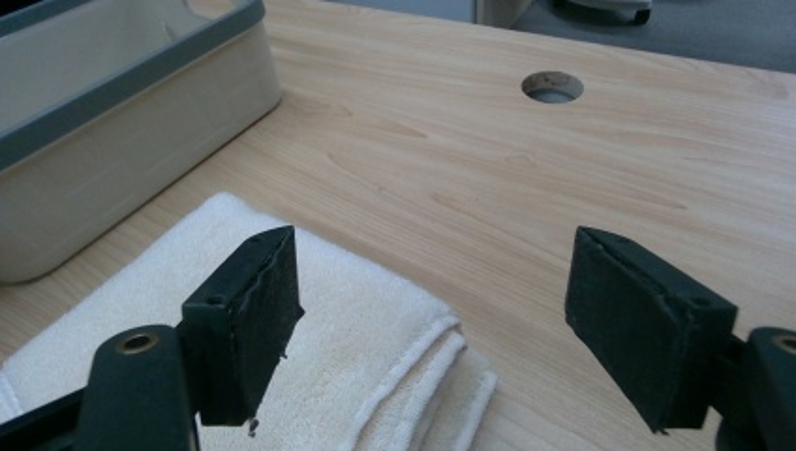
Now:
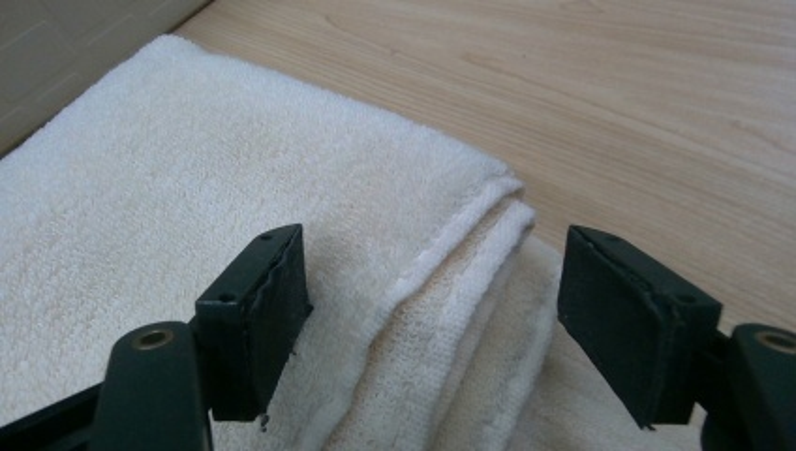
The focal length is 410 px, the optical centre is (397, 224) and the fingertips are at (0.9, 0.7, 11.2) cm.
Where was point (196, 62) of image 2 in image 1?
[246, 221]
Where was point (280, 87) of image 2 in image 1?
[305, 243]
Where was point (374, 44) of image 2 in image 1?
[366, 181]
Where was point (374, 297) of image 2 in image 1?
[364, 397]
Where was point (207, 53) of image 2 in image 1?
[253, 212]
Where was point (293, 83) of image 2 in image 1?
[314, 240]
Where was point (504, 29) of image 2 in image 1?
[463, 175]
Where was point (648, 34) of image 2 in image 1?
[566, 187]
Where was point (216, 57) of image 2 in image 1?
[260, 216]
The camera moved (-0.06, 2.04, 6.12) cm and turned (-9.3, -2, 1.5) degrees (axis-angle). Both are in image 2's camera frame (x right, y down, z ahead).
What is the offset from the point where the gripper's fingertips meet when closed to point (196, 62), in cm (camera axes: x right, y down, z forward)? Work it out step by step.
Same point in image 1: (246, 221)
Lens distortion: small
Without the rotation = (246, 221) rotated by (9.3, 2, -1.5) degrees = (259, 158)
Parallax in y = 158 - 62 = 96 px
Pixels from centre = 158 - 224 = -66 px
Depth = (focal length · move down - pixels from centre · move ahead) / parallax = (410 · 2.04 - (-66) · 6.12) / 96 = (836.4 - (-403.92)) / 96 = 1240.32 / 96 = 12.9 cm
Right of the camera = (x - centre x) · depth / focal length = (196 - 397) · 12.9 / 410 = -6.3 cm
Down from the camera = (y - centre y) · depth / focal length = (62 - 224) · 12.9 / 410 = -5.1 cm
Offset = (right, down, depth) - fingertips = (-6.3, -5.1, 12.9) - (0.9, 0.7, 11.2) = (-7.2, -5.8, 1.7) cm
Between the fingers? no
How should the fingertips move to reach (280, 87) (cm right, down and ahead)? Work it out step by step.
Same point in image 1: (305, 243)
Lens distortion: small
Without the rotation = (305, 243) rotated by (9.3, 2, -1.5) degrees = (319, 179)
Parallax in y = 179 - 87 = 92 px
Pixels from centre = 179 - 224 = -45 px
Depth = (focal length · move down - pixels from centre · move ahead) / parallax = (410 · 2.04 - (-45) · 6.12) / 92 = (836.4 - (-275.4)) / 92 = 1111.8 / 92 = 12.1 cm
Right of the camera = (x - centre x) · depth / focal length = (280 - 397) · 12.1 / 410 = -3.5 cm
Down from the camera = (y - centre y) · depth / focal length = (87 - 224) · 12.1 / 410 = -4.0 cm
Offset = (right, down, depth) - fingertips = (-3.5, -4.0, 12.1) - (0.9, 0.7, 11.2) = (-4.4, -4.7, 0.9) cm
Between the fingers? no
